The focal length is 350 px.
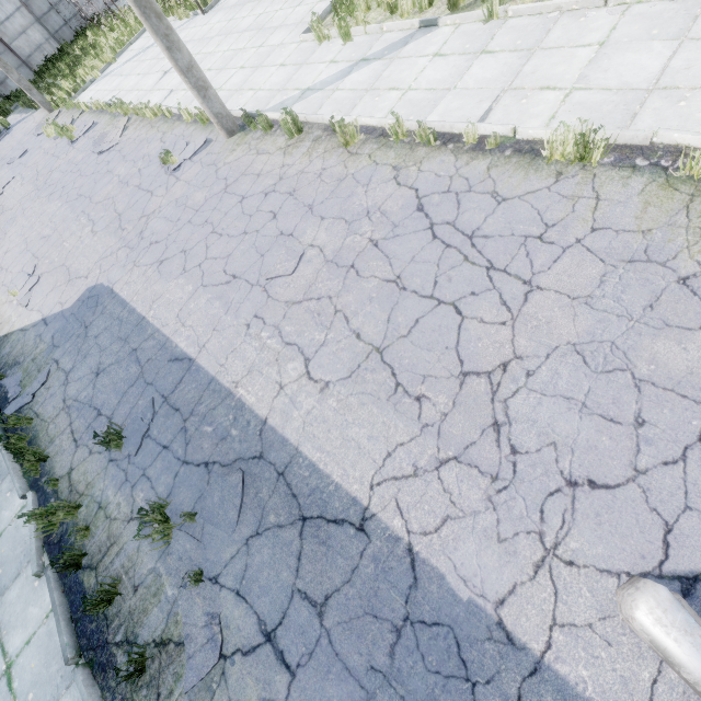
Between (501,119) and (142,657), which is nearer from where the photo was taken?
(142,657)

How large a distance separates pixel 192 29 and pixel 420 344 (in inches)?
757

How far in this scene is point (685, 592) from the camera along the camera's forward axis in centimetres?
261

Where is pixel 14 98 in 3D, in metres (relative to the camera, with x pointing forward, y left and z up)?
(23.50, 22.51, 16.93)

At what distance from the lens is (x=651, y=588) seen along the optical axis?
242cm

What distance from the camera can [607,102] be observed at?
4895mm

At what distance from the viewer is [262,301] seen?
227 inches

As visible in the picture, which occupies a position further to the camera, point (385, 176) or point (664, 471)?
point (385, 176)

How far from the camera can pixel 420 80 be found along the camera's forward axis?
22.6 ft

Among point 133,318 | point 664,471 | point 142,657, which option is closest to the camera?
point 664,471

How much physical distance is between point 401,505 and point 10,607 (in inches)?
231

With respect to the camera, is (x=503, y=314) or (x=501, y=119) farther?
(x=501, y=119)

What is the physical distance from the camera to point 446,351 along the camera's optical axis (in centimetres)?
417

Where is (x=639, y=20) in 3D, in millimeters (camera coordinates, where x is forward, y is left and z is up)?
(5359, -4413, 5050)

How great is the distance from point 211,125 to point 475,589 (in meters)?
11.8

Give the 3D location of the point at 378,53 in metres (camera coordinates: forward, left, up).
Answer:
(8.00, -0.64, 6.78)

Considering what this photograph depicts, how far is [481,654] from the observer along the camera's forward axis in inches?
113

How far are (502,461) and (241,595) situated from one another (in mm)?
3127

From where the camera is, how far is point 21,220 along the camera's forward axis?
489 inches

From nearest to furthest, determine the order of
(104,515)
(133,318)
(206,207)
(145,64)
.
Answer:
(104,515) → (133,318) → (206,207) → (145,64)

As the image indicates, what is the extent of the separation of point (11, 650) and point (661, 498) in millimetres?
7738

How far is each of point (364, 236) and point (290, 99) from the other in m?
5.62

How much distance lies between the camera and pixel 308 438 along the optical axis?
14.3ft
